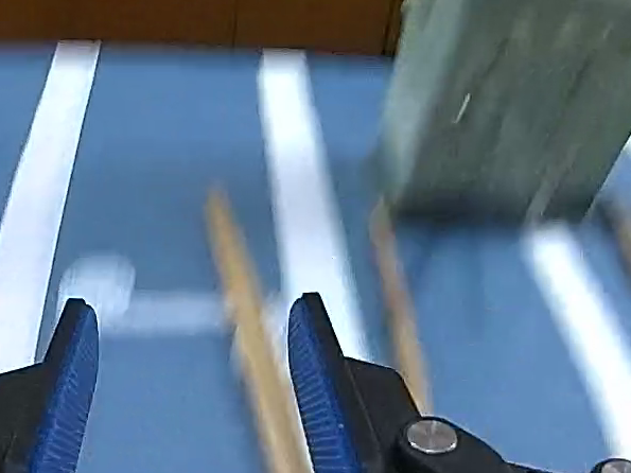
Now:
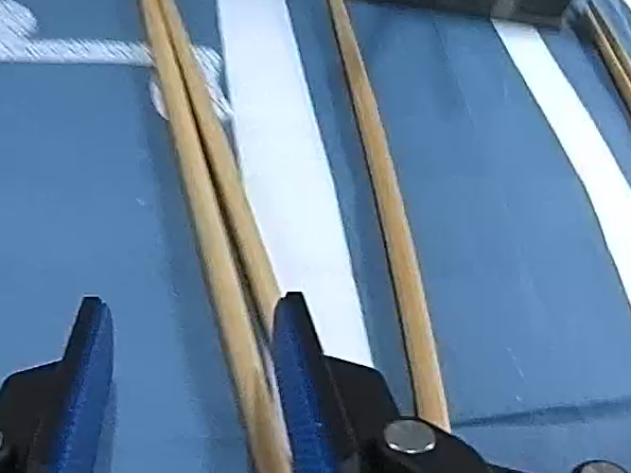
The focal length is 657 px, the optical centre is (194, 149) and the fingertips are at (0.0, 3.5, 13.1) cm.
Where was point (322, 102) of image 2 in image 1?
[373, 344]
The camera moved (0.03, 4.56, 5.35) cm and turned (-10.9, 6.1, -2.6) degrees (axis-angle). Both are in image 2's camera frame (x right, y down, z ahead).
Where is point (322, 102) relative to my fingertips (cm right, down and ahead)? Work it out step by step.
Same point in image 1: (373, 344)
Lens distortion: too large to triangulate
Depth by eye ≈ 21.7 cm
Right of the camera = (x − centre x) × depth ÷ focal length = (322 − 194) × 21.7 ÷ 657 = 4.2 cm
Down from the camera = (y − centre y) × depth ÷ focal length = (102 − 149) × 21.7 ÷ 657 = -1.6 cm
Offset = (right, down, depth) − fingertips = (4.2, -1.6, 21.7) − (0.0, 3.5, 13.1) = (4.2, -5.1, 8.6) cm
Would closing now pinch that exact spot? no
